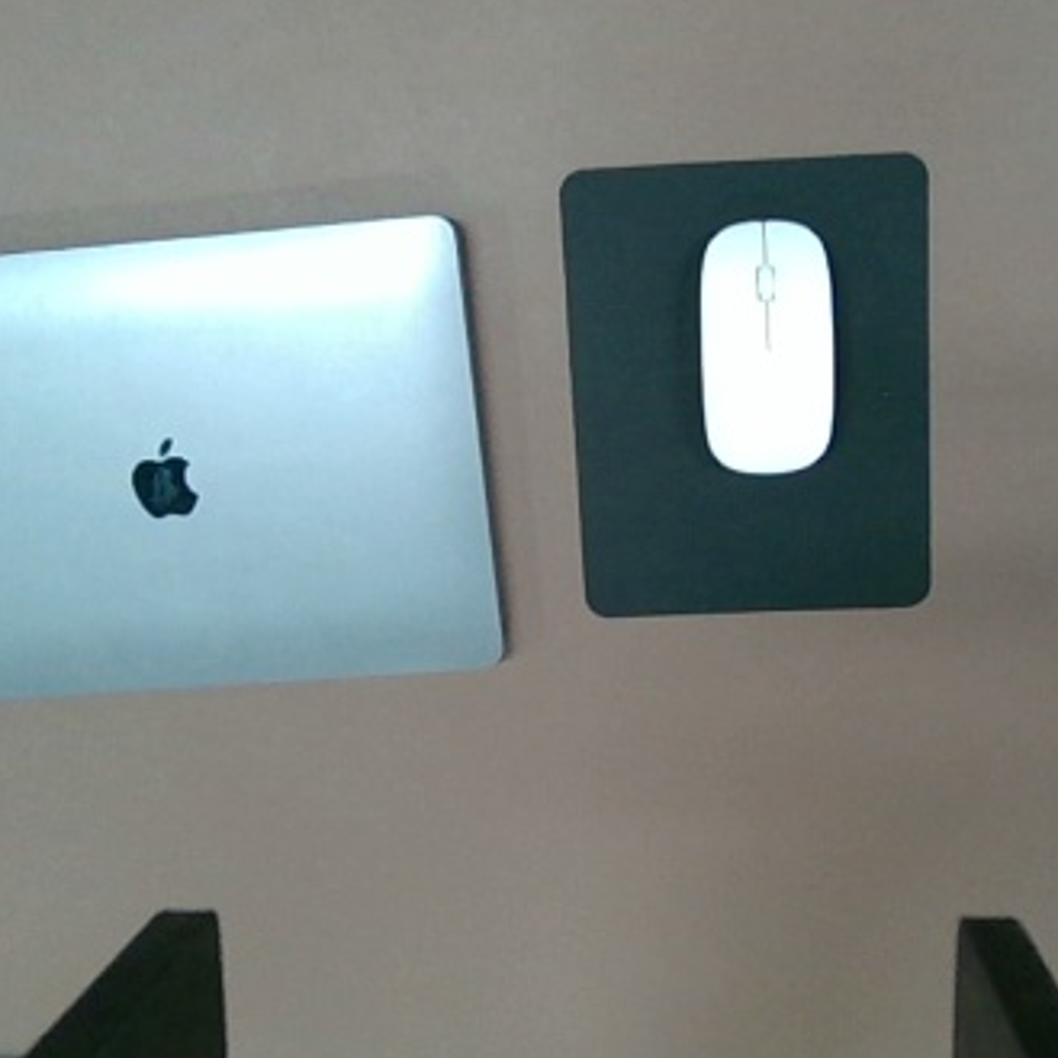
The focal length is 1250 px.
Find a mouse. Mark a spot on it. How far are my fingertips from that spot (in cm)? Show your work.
Where the fingertips would meet: pixel (587, 980), depth ≈ 16.4 cm
Mouse: pixel (763, 352), depth ≈ 56.4 cm
Forward = object depth − fingertip depth = 56.4 − 16.4 = 40.0 cm
Right of the fingertips ≈ 5.4 cm
Down from the fingertips ≈ -13.3 cm
Total distance = √(forward² + right² + down²) = √(40.0² + 5.4² + (-13.3)²) = 42.5 cm
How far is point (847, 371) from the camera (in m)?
0.573
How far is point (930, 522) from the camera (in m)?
0.587
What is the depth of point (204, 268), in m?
0.564
